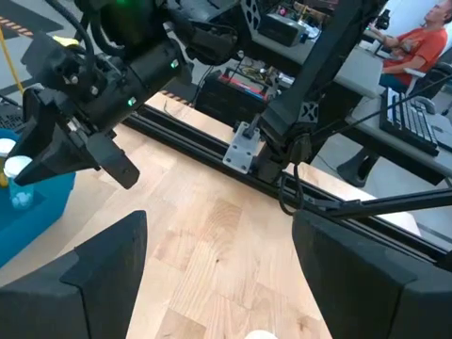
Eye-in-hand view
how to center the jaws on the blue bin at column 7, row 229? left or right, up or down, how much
0.184 metres left / 0.090 metres down
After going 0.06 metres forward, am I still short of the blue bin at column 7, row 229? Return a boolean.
True
